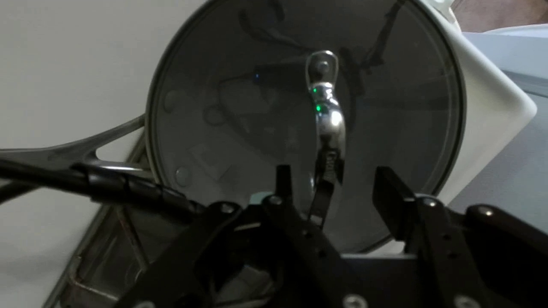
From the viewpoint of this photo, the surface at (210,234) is 10 centimetres away.
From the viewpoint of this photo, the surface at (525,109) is 30 centimetres away.
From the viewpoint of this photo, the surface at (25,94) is 26 centimetres away.
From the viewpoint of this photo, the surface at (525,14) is 122 centimetres away.
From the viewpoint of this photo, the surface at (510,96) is 29 centimetres away.
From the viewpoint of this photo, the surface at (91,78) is 26 centimetres away.
